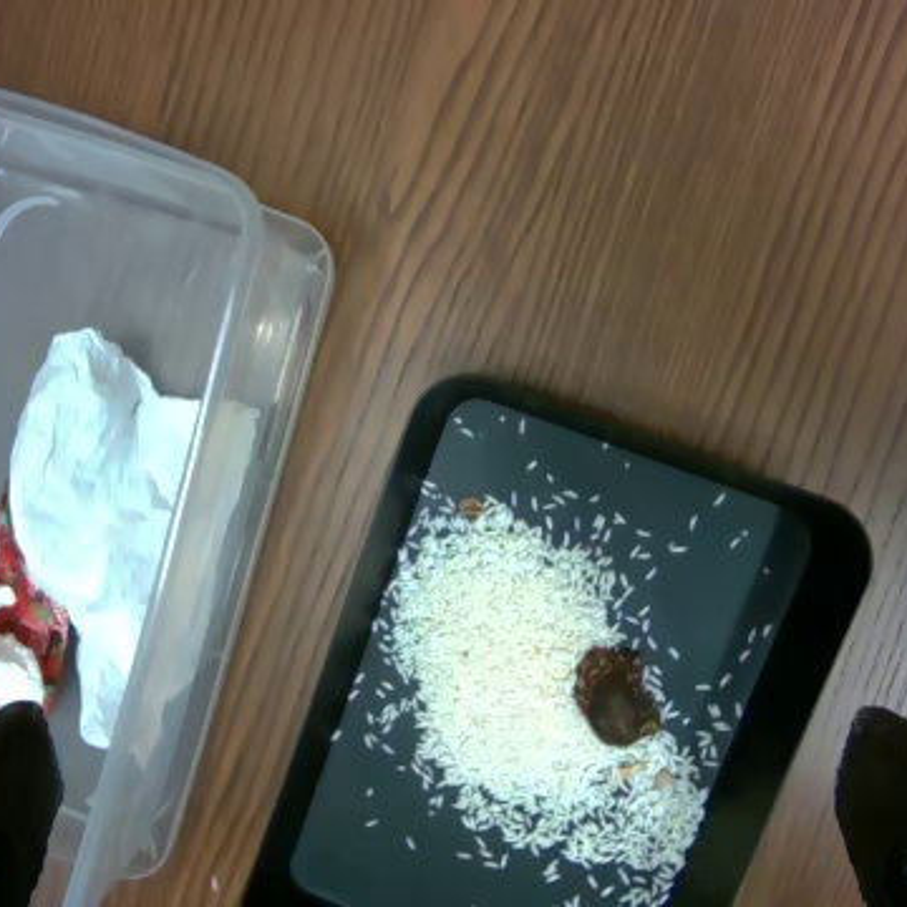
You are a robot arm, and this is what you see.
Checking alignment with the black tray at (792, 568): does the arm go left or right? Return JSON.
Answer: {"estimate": "right"}
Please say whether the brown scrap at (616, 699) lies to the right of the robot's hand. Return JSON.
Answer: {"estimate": true}
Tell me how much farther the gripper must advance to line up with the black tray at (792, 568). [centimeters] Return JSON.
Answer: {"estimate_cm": 22.7}
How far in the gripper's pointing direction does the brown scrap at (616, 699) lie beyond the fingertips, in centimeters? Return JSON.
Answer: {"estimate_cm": 20.9}
